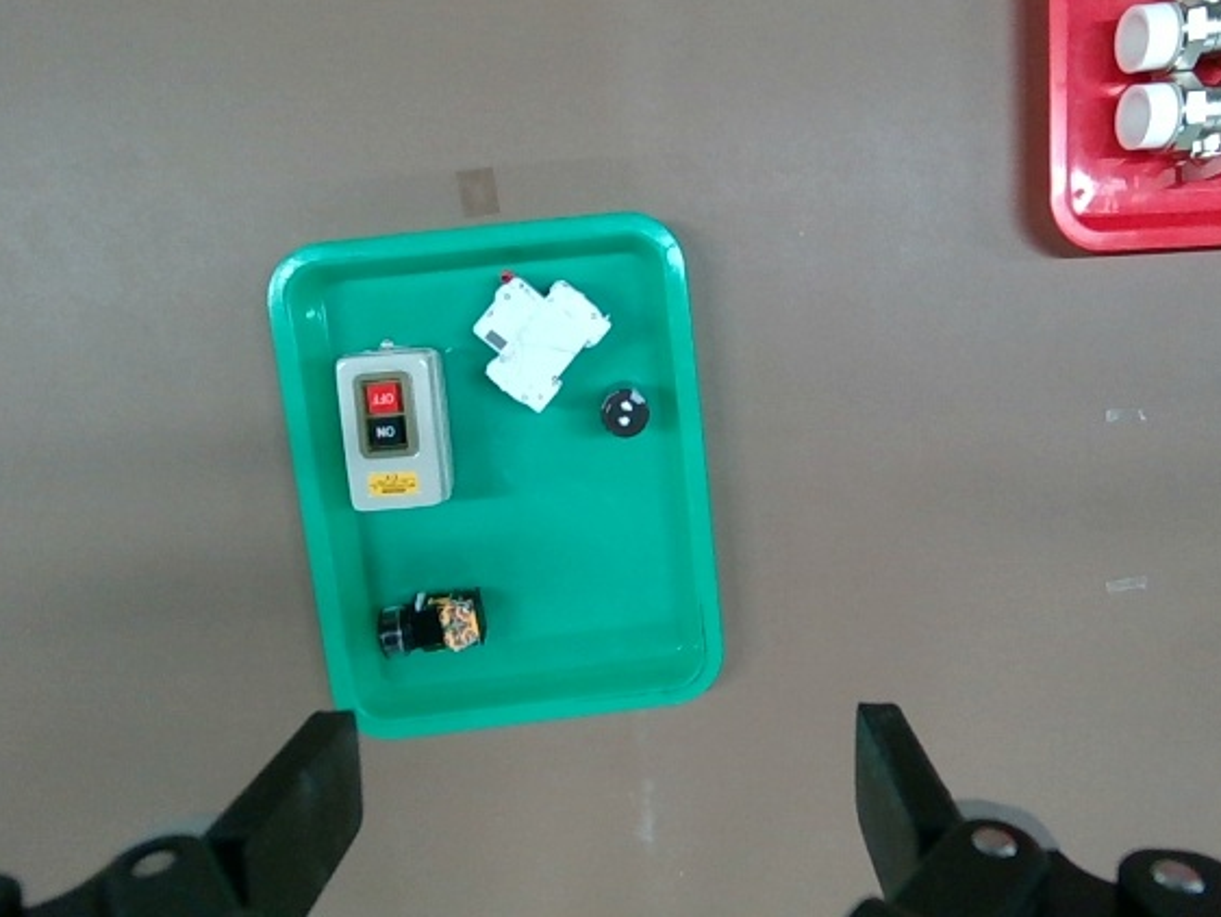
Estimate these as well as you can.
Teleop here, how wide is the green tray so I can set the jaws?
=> About 26.1 centimetres.
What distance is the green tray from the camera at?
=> I'd estimate 58.5 centimetres.
